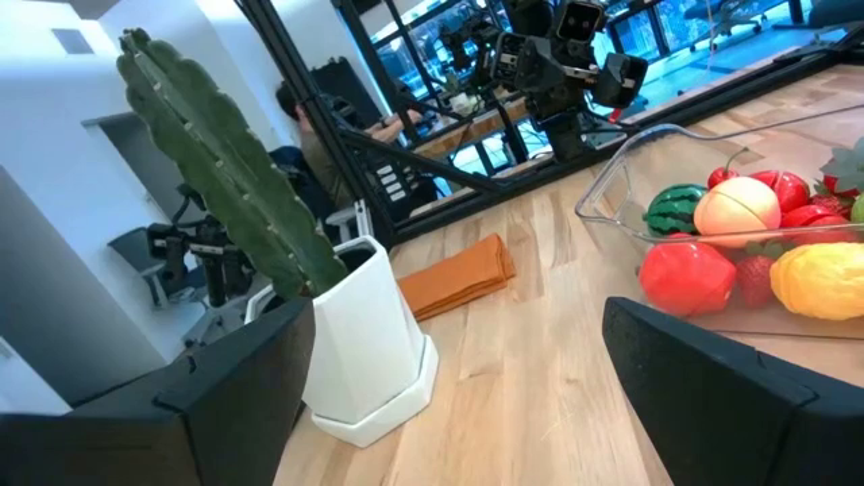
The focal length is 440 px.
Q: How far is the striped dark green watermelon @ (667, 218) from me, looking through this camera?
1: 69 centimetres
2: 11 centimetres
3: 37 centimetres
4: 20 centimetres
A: 3: 37 centimetres
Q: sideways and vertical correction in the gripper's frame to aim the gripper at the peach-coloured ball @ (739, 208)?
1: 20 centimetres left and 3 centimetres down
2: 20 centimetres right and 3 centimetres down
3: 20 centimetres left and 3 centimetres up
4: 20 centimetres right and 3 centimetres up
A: 2: 20 centimetres right and 3 centimetres down
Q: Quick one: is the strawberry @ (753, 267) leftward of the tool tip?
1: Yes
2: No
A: 2: No
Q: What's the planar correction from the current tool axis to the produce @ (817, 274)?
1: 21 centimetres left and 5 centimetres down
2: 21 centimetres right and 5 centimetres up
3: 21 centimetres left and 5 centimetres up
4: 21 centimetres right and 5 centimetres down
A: 4: 21 centimetres right and 5 centimetres down
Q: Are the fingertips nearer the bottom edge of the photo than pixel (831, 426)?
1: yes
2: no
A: 2: no
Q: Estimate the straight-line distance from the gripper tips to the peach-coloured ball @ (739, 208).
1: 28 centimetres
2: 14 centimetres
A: 1: 28 centimetres
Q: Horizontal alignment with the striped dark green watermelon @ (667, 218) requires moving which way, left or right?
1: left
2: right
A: 2: right
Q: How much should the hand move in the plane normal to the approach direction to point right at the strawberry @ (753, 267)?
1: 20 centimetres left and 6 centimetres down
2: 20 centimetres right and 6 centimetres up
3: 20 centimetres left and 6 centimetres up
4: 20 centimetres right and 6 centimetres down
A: 4: 20 centimetres right and 6 centimetres down
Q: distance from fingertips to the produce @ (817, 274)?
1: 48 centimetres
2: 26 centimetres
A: 2: 26 centimetres
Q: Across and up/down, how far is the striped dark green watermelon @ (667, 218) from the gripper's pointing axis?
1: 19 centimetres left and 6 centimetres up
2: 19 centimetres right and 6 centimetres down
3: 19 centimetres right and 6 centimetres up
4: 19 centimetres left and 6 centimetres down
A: 2: 19 centimetres right and 6 centimetres down
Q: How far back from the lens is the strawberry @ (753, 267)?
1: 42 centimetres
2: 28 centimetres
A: 2: 28 centimetres
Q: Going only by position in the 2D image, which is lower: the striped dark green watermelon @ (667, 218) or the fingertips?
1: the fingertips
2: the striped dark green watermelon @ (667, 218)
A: 1: the fingertips
